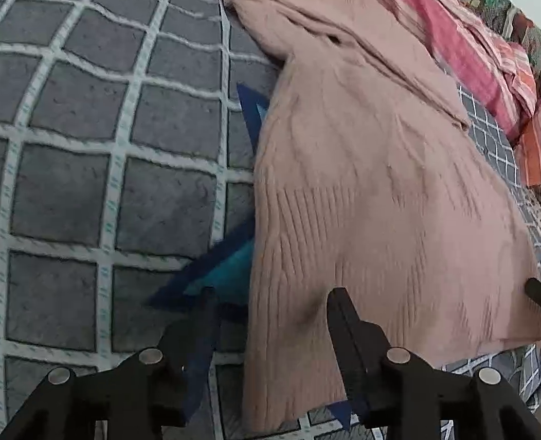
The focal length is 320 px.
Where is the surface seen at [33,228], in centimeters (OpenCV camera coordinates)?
(-8.2, 0.3, 8.6)

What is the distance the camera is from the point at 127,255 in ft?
0.333

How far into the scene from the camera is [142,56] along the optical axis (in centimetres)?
12.1

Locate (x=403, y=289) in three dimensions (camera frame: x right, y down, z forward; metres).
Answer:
(0.068, 0.036, 0.150)

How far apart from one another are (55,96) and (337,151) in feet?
0.427

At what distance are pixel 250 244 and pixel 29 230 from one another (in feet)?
0.274

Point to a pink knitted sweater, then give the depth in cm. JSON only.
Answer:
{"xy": [382, 187], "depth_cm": 16.2}

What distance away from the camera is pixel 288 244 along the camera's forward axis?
0.122 meters

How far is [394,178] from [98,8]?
0.188 m

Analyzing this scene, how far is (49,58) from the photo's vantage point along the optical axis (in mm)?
95

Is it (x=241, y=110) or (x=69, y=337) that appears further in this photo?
(x=241, y=110)

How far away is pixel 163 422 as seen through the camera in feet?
0.204

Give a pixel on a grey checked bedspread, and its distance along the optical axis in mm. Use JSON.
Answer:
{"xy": [37, 146], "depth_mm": 89}

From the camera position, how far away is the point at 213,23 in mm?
164

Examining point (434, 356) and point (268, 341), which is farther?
point (434, 356)

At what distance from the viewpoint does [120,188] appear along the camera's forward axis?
10.2 centimetres

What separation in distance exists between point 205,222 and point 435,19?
0.565 metres

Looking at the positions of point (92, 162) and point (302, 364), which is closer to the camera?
point (92, 162)

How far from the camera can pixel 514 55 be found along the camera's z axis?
486mm
